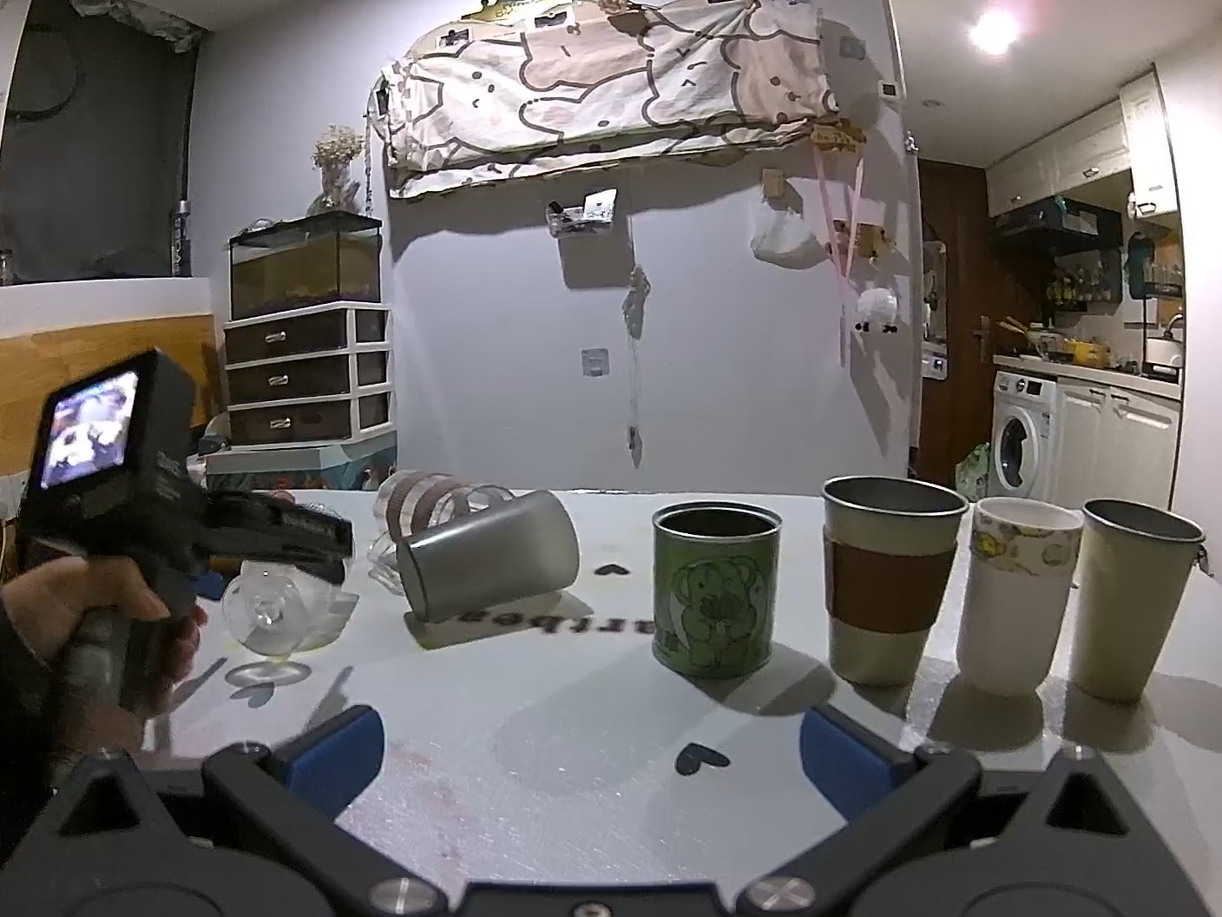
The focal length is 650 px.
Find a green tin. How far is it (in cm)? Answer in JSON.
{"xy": [714, 591], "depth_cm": 33.5}
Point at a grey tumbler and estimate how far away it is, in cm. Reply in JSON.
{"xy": [500, 556], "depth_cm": 42.3}
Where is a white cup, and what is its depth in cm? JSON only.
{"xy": [1014, 596], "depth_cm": 27.5}
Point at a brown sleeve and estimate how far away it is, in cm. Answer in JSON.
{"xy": [888, 583], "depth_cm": 30.2}
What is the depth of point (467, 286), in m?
1.284
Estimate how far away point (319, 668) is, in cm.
36.6
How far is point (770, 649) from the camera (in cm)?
36.5
